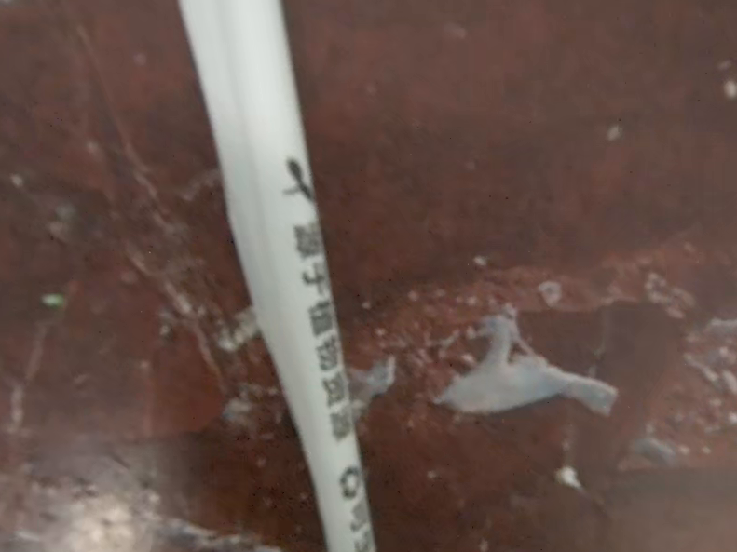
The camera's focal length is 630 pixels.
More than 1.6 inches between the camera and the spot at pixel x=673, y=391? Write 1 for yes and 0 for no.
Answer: 1
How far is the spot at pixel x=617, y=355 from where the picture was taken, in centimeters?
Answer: 9.1 centimeters from the camera.
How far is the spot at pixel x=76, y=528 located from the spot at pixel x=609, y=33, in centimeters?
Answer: Approximately 9.7 centimeters.
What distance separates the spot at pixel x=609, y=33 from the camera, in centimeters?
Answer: That's 8.5 centimeters.
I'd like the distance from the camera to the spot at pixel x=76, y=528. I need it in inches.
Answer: Roughly 3.4 inches.
